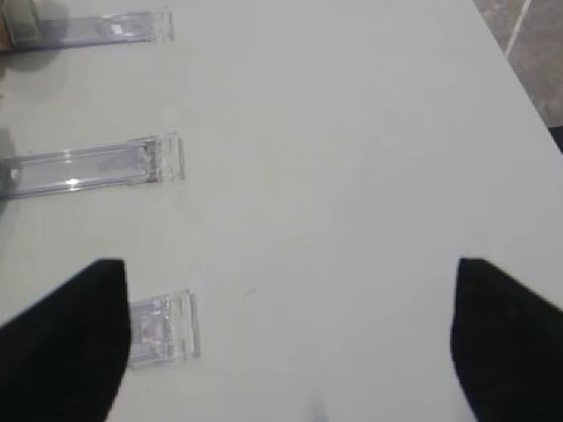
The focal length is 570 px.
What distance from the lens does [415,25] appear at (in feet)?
1.629

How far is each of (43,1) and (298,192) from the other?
0.303m

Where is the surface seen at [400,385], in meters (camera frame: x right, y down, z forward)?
(0.066, 0.097, 0.323)

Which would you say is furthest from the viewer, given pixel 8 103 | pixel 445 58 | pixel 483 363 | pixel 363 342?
pixel 445 58

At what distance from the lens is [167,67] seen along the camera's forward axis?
1.513 ft

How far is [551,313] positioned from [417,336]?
0.252m

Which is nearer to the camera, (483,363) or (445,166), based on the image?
(483,363)

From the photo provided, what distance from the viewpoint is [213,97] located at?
443 millimetres

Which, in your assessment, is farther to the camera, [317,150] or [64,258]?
[317,150]

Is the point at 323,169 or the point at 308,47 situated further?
the point at 308,47

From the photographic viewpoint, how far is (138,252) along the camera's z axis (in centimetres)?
36.5

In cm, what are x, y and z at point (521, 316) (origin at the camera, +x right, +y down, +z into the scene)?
(3.9, 1.7, 9.2)

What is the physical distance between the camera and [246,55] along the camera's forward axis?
471 millimetres

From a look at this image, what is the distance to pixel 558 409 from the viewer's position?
0.081 metres

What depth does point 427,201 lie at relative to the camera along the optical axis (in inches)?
15.46

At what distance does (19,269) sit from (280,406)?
17.9 centimetres

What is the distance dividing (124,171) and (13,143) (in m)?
0.085

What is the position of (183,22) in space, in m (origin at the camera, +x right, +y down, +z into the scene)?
(-0.086, -0.165, 0.492)

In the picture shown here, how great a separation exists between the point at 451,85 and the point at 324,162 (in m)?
0.134

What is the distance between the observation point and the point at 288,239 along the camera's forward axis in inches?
14.68

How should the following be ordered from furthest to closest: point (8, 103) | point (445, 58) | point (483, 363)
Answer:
point (445, 58) → point (8, 103) → point (483, 363)

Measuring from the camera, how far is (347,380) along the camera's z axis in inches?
12.73

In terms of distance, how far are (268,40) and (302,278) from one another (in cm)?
22.7
